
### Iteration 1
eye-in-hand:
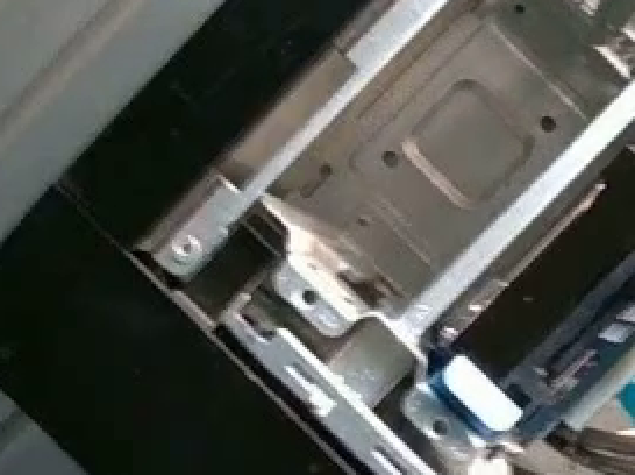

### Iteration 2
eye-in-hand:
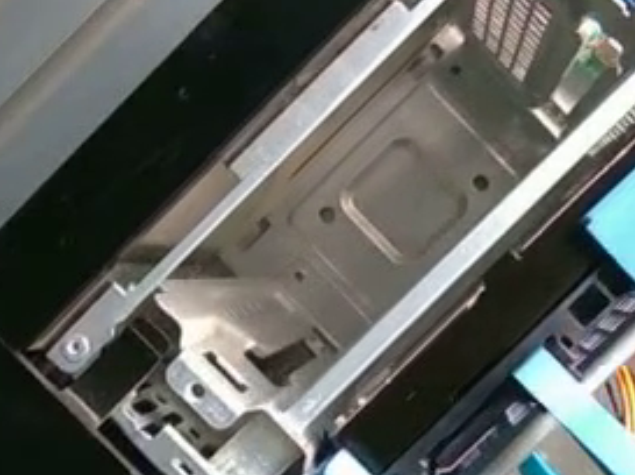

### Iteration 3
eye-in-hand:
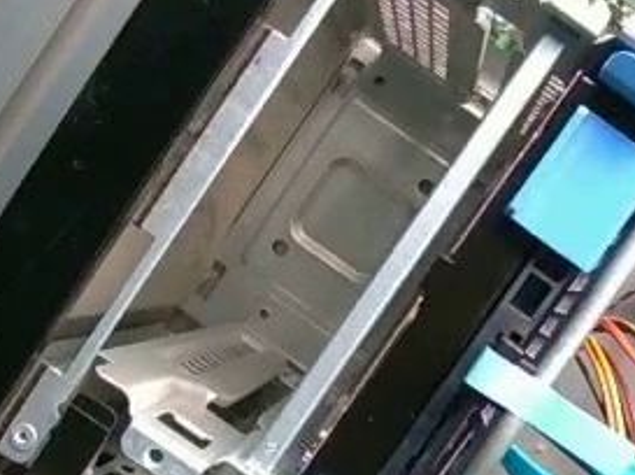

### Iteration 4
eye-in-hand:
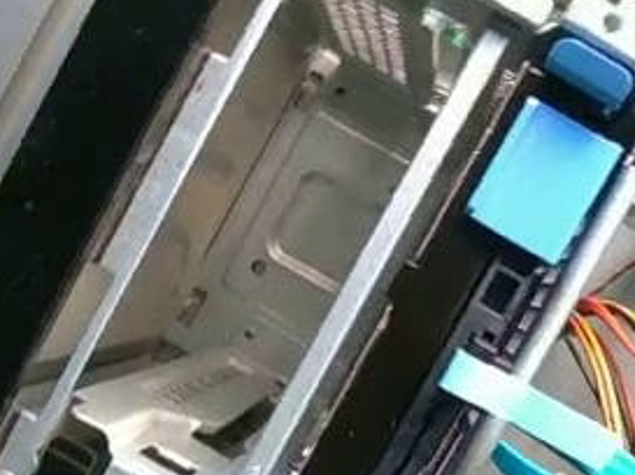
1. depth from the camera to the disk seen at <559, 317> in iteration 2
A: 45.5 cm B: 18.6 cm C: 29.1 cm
B
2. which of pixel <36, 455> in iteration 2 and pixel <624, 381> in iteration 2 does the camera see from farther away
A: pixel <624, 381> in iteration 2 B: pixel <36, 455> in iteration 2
A
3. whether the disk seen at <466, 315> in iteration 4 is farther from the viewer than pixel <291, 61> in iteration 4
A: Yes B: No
B
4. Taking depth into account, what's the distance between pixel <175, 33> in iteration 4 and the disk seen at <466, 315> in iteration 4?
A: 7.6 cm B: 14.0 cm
A
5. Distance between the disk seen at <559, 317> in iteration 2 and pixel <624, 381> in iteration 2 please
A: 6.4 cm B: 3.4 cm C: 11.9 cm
C
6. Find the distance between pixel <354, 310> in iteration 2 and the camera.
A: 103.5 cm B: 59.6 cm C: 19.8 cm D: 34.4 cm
D
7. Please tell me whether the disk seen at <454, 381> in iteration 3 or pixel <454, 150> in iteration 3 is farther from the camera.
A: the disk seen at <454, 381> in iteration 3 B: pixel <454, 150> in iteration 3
B
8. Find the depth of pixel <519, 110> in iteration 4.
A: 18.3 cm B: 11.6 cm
A
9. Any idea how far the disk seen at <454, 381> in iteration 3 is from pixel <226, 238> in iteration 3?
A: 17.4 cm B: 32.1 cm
A
